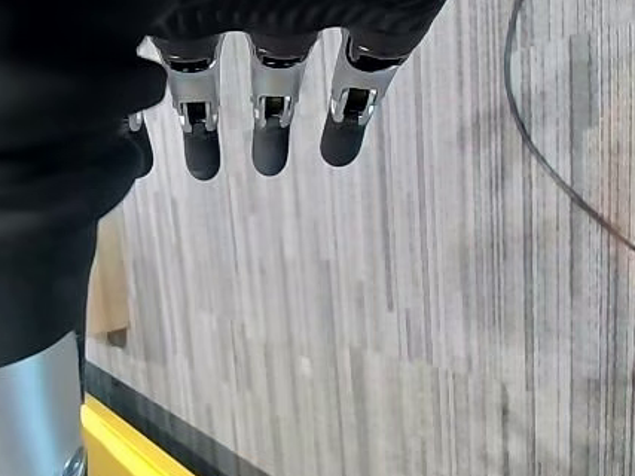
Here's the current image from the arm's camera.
> Estimate how far from the lens point <503, 78> is. Use millimeters.
roughly 582 mm
> Which sits closer to the camera, point <318, 182> or point <463, 6>, in this frame?
point <463, 6>
> Which of these two is further from the camera: point <475, 295>, point <295, 383>?
point <295, 383>
> Point <318, 182> and point <295, 383>: distance? Use millimeters.
roughly 393 mm
> Depth reading at point <469, 243>? Use millimeters.
roughly 643 mm
> If I'm looking through this camera, how far away is point <516, 393>? Use millimeters.
roughly 646 mm
